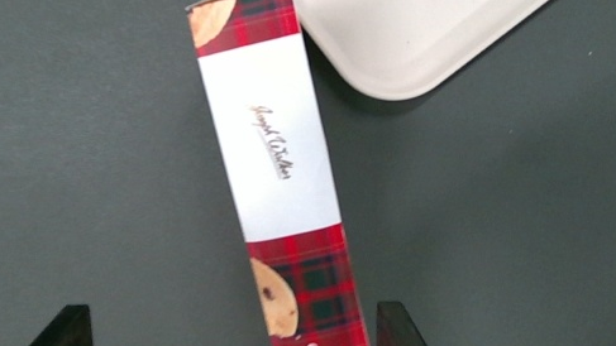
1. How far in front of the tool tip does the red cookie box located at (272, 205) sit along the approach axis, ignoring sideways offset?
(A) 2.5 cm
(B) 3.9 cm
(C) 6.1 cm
(A) 2.5 cm
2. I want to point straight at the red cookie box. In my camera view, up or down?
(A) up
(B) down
(A) up
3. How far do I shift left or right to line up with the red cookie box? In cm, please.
right 1.4 cm
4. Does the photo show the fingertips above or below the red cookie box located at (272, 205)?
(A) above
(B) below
(B) below
